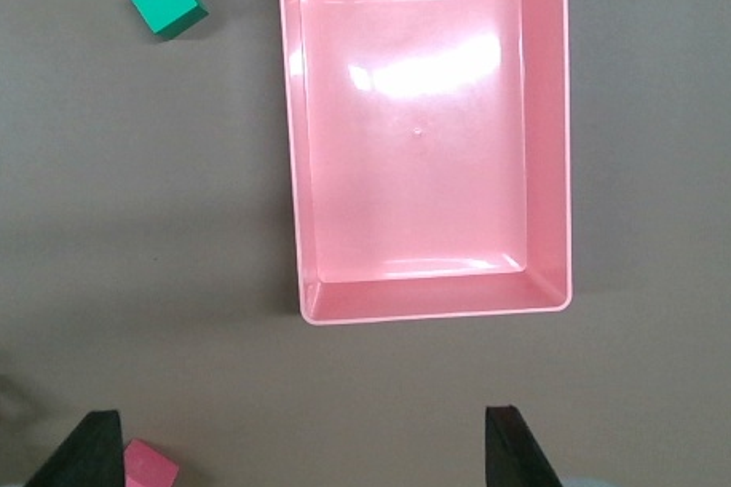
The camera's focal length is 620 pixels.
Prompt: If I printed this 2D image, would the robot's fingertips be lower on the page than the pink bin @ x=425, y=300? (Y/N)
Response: Y.

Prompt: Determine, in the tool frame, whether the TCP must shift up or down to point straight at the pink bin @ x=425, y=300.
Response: Down.

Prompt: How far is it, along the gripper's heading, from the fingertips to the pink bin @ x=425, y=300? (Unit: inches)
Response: 16 in.

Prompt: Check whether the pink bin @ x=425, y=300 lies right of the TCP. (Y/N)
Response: Y.

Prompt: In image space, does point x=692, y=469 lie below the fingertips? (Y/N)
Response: Y.

